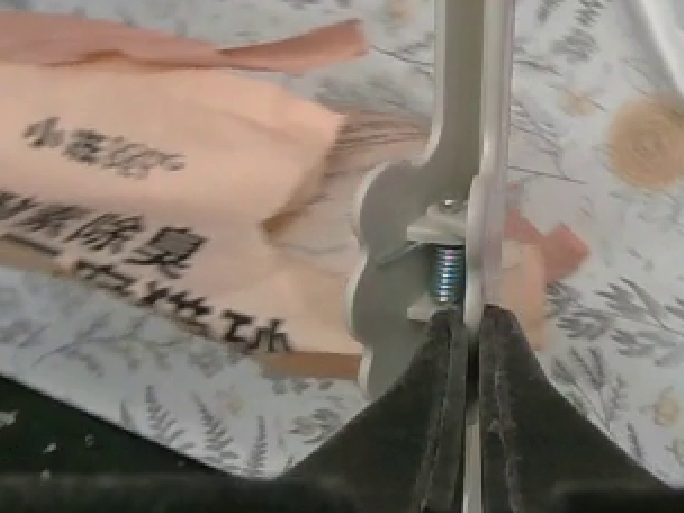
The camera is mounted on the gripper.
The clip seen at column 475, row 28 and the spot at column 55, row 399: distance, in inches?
18.7
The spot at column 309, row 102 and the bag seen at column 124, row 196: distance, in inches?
3.1
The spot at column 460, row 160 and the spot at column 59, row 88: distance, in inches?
10.7
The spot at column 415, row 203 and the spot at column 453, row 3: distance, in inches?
1.3
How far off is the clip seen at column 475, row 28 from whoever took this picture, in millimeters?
138
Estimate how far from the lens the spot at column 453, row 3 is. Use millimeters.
136
